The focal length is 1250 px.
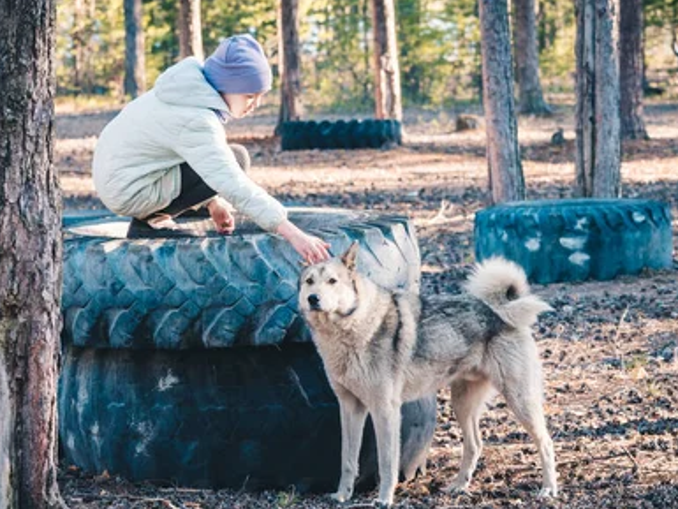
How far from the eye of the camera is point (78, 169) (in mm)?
23339

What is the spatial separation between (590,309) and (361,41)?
39183 millimetres

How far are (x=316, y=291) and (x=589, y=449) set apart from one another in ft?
7.30

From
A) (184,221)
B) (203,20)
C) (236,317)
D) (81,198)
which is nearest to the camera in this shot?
(236,317)

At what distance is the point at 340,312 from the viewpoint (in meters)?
6.03

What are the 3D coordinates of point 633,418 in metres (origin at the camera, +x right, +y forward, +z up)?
(1.82, 7.76, -1.02)

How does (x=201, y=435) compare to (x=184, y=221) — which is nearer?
(x=201, y=435)

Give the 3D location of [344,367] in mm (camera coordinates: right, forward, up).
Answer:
(26, 6149, -556)

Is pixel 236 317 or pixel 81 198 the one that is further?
pixel 81 198

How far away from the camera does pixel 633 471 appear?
21.7 feet

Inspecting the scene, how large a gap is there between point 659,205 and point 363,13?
4101 cm

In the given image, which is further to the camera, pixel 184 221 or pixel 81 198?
pixel 81 198

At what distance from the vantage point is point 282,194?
64.2 ft

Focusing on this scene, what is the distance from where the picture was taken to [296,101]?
2908 cm

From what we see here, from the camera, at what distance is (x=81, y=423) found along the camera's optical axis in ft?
21.3

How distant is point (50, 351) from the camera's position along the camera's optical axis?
509 centimetres

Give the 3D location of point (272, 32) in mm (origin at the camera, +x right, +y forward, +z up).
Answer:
(-2538, 47323, 8408)

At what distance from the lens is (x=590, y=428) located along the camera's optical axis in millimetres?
7613

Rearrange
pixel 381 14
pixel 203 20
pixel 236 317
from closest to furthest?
pixel 236 317 < pixel 381 14 < pixel 203 20

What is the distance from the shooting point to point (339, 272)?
236 inches

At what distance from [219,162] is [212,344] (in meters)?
0.96

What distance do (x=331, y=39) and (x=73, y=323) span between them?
4376 centimetres

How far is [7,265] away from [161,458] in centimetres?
170
